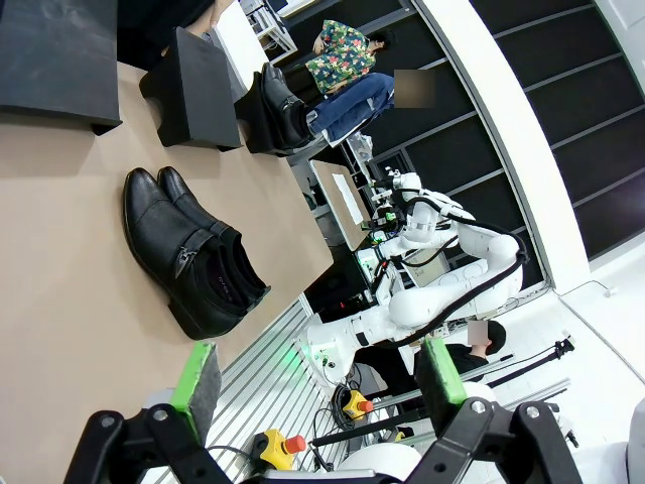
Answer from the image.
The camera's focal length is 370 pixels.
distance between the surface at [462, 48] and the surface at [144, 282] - 454.6 cm
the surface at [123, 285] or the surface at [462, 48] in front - The surface at [123, 285]
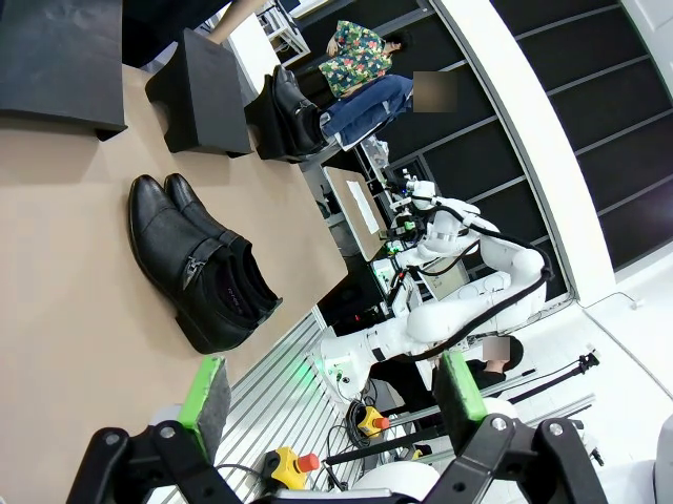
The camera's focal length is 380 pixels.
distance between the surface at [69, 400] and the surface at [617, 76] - 530.3 cm
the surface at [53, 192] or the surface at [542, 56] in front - The surface at [53, 192]
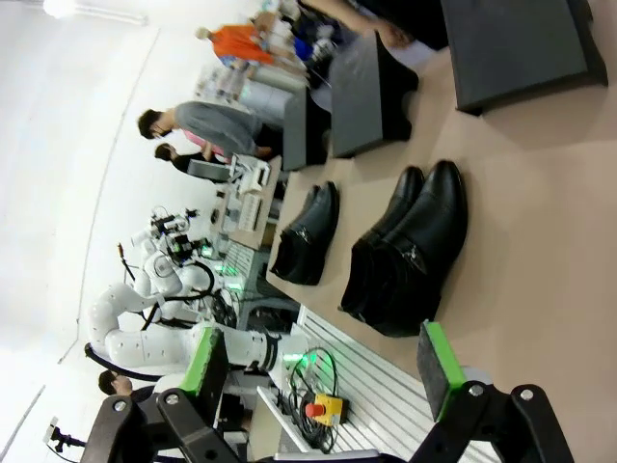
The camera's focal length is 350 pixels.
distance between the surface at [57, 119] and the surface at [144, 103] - 138.9 cm
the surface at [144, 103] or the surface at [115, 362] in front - The surface at [115, 362]
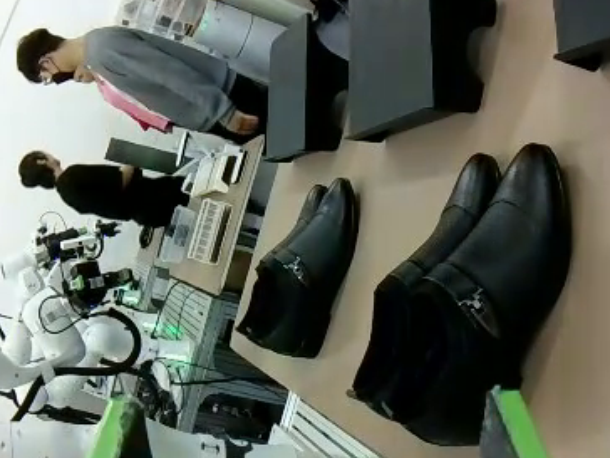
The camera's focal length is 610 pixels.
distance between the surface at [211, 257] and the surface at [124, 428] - 224.8 cm
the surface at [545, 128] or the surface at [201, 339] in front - The surface at [545, 128]
